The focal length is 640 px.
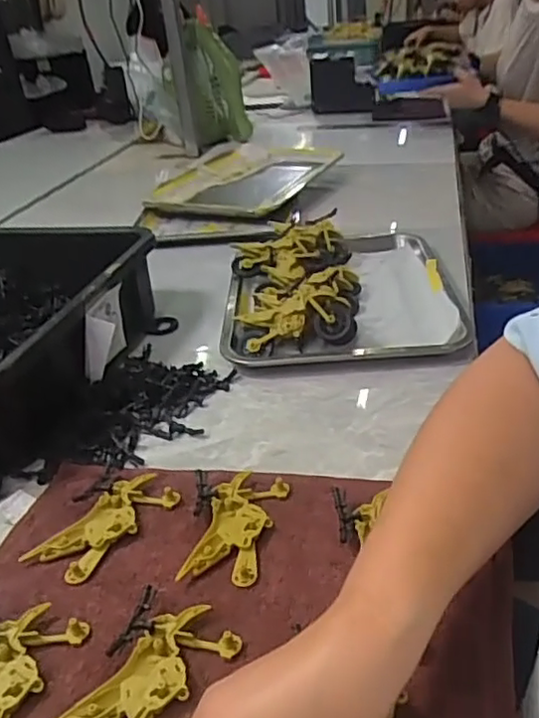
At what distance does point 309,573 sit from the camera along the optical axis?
0.41m

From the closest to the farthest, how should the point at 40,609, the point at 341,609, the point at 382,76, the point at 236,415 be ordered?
the point at 341,609
the point at 40,609
the point at 236,415
the point at 382,76

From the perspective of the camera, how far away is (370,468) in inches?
19.82

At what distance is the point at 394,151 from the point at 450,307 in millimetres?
1271

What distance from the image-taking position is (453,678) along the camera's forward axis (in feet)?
0.98

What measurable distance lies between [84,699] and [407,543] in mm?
197

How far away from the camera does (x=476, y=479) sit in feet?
1.03

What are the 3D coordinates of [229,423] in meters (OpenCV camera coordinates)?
(-0.036, 0.060, 0.582)

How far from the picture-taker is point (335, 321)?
0.65 metres

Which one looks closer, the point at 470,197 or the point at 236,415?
the point at 236,415

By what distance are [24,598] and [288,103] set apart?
6.944 ft

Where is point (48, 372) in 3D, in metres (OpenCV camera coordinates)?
(-0.198, 0.014, 0.592)

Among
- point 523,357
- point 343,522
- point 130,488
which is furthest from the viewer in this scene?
point 130,488

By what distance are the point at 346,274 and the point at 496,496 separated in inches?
20.10

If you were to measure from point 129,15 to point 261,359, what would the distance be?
142.6 cm

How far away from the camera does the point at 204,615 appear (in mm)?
378

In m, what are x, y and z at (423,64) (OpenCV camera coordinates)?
(0.374, -0.706, 1.580)

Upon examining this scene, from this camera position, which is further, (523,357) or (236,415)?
(236,415)

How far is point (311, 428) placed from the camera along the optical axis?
566 mm

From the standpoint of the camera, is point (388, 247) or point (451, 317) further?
point (388, 247)

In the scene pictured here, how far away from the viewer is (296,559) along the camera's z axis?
41.8cm

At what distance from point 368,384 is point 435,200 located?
0.79m

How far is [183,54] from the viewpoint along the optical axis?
162.7cm
